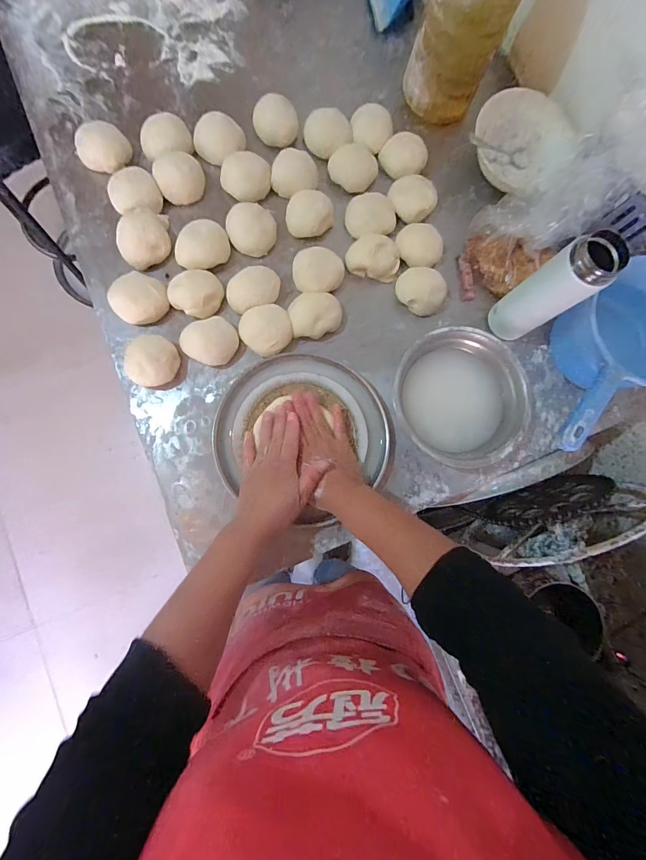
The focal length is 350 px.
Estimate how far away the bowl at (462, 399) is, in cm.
50.0
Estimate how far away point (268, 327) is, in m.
0.475
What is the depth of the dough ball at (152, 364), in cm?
46.6
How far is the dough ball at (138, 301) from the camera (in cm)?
48.1
